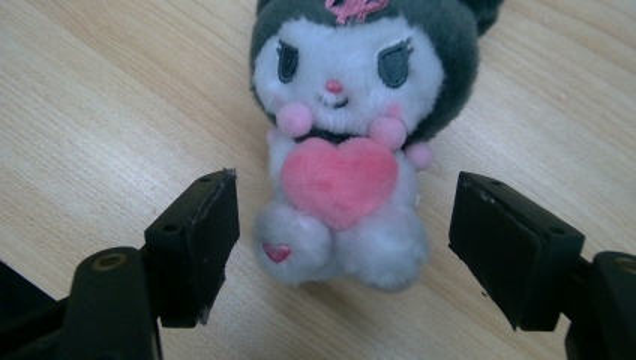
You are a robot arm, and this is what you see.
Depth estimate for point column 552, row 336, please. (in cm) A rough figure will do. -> Depth: 13 cm.
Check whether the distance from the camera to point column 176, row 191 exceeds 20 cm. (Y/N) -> N
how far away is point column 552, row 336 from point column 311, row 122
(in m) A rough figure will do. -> About 0.13 m apart.
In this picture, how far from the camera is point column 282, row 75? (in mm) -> Looks like 96 mm.
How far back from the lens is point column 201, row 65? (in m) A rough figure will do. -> Close to 0.14 m.
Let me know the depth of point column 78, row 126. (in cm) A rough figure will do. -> It's roughly 13 cm from the lens.
